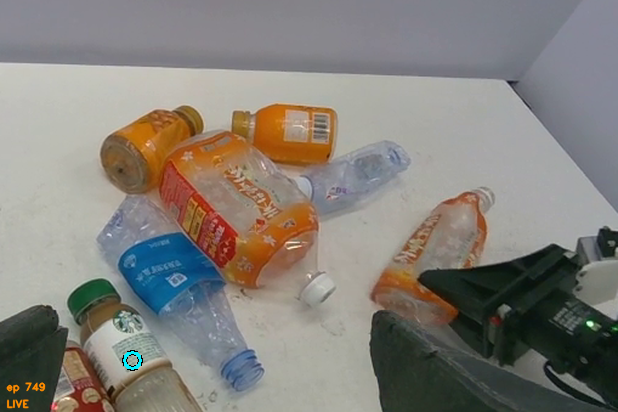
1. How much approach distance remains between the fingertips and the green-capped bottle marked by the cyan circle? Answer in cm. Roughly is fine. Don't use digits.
ten centimetres
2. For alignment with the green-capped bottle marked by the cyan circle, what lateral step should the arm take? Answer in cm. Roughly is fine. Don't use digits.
left by seven centimetres
